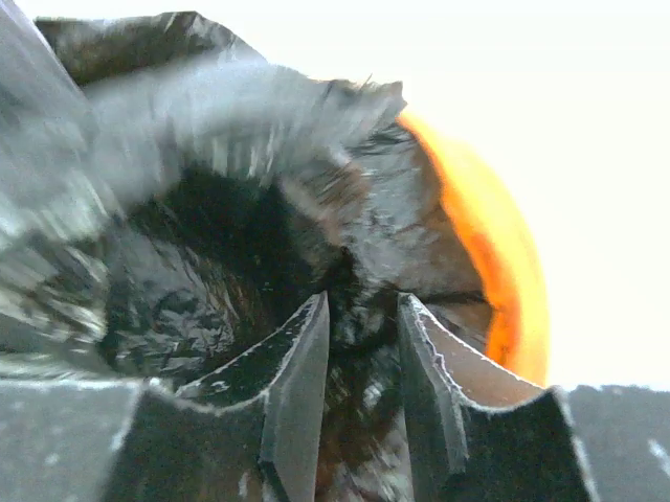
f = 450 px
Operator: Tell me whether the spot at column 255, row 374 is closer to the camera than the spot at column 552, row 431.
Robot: nope
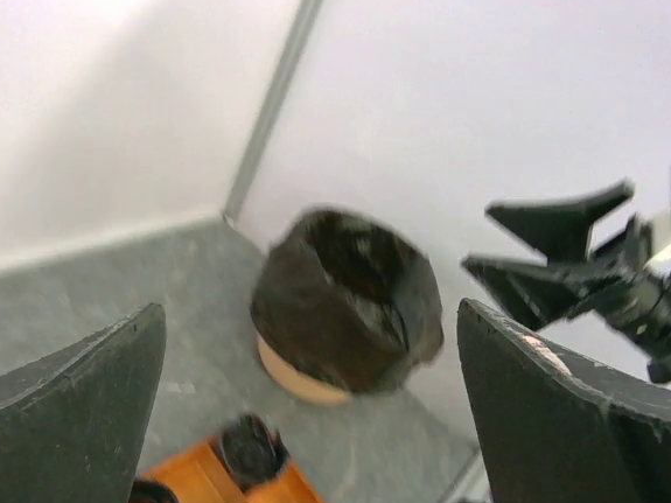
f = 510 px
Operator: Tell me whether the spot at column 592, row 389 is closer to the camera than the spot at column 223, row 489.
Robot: yep
